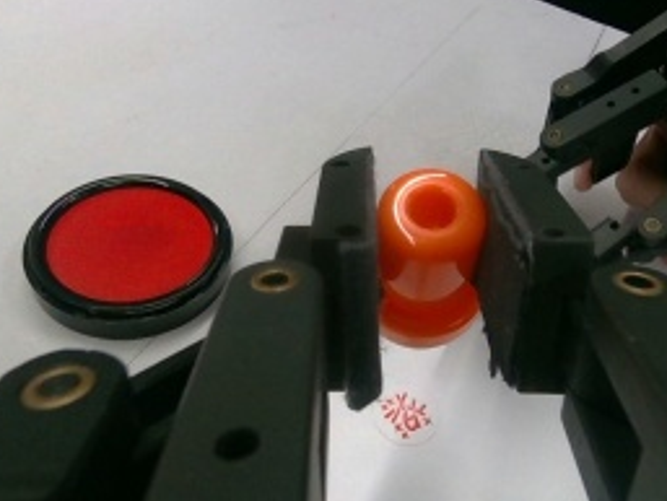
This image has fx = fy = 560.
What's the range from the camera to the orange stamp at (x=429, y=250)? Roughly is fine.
9cm

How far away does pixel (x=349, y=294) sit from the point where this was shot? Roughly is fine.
8cm

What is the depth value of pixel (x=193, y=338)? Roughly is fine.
20cm

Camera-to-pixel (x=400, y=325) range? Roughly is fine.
10cm

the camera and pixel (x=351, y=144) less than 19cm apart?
no

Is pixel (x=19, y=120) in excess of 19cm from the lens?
yes

